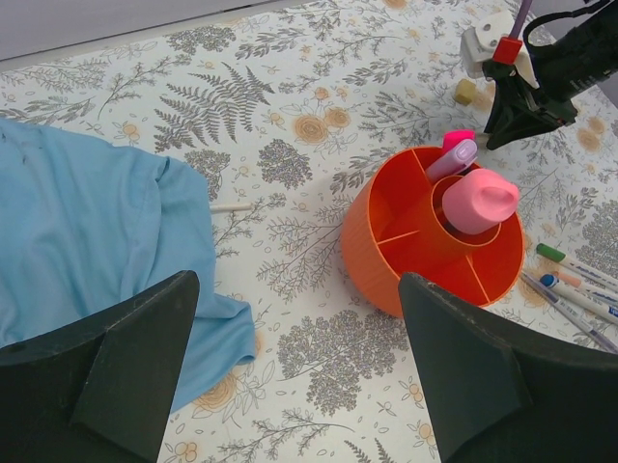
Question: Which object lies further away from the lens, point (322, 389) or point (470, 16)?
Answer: Point (470, 16).

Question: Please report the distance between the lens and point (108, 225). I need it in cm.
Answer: 32.7 centimetres.

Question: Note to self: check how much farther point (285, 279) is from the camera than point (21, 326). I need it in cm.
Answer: 9.4 centimetres.

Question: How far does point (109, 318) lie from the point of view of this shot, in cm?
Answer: 9.3 centimetres.

